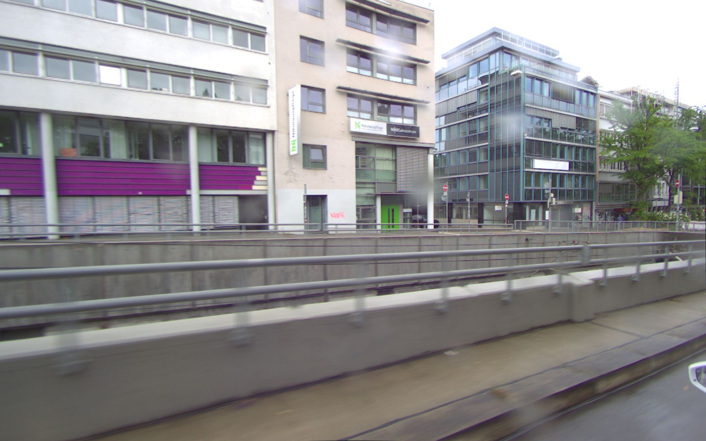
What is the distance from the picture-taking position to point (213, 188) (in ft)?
70.7

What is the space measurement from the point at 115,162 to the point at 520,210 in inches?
1360

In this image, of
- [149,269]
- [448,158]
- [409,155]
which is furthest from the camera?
[448,158]

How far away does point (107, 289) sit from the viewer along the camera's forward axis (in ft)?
29.1

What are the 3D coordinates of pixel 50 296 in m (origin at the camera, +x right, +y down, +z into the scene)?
(-7.04, 1.62, 8.36)

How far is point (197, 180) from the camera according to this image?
21.0 m

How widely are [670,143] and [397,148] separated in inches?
1441

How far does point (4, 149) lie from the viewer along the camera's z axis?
2053cm

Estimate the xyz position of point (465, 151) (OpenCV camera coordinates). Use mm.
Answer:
(12805, -8006, 42233)

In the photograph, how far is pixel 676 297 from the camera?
6141 millimetres

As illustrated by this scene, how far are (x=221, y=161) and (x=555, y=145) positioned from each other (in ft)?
115

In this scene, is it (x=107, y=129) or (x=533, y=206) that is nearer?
(x=107, y=129)

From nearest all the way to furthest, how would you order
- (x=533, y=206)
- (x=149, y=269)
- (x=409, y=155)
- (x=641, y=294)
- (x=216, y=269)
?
(x=641, y=294) → (x=149, y=269) → (x=216, y=269) → (x=409, y=155) → (x=533, y=206)

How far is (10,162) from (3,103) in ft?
8.38

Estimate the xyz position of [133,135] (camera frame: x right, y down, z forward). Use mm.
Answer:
(-14388, -5485, 23430)

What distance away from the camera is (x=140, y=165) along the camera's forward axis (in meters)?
19.6

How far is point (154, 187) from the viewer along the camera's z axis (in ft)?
65.5

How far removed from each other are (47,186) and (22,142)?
6189mm

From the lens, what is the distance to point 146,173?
19.7m

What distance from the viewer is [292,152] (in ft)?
75.9

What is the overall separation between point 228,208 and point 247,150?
3.77 metres

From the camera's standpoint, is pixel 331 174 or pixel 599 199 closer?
pixel 331 174

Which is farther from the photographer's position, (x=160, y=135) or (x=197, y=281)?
(x=160, y=135)
